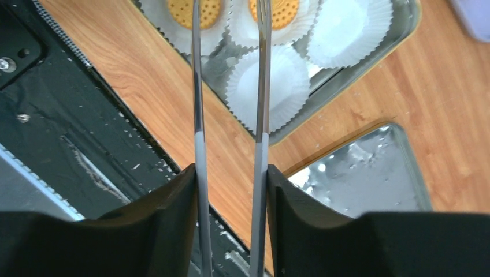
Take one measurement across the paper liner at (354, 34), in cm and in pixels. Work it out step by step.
True size ~ 7.4 cm
Endpoints: (311, 34), (386, 34)
Size in the image = 386 - 311 = 75 px
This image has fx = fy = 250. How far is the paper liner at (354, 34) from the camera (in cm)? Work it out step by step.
Depth = focal length * true size / size in the image = 250 * 7.4 / 75 = 24.7 cm
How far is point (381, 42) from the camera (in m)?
0.243
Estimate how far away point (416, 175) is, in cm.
31.7
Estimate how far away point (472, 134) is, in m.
0.310
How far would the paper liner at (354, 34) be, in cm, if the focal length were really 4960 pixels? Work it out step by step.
Depth = focal length * true size / size in the image = 4960 * 7.4 / 75 = 489.4 cm
